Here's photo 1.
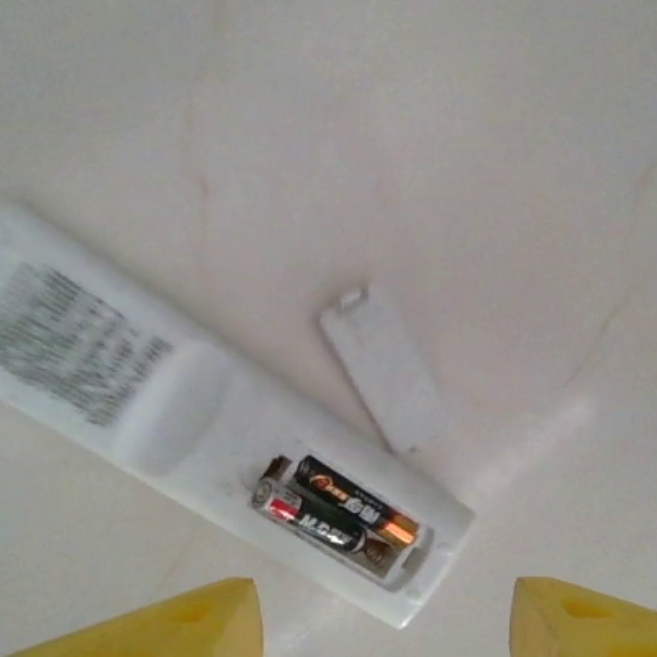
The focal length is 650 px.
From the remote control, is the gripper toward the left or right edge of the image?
Right.

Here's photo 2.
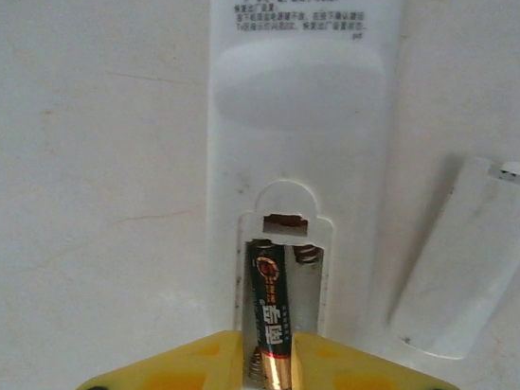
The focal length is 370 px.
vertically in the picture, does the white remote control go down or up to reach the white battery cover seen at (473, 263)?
Down.

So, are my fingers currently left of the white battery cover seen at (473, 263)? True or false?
True.

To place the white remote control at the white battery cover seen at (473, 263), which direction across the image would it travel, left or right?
Right.

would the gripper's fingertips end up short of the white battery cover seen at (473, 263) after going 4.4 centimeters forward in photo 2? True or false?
False.

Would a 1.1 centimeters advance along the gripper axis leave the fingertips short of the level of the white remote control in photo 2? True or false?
True.

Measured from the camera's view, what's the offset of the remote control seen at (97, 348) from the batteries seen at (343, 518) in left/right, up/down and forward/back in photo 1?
Left 6.8 centimeters, up 5.4 centimeters, back 2.7 centimeters.

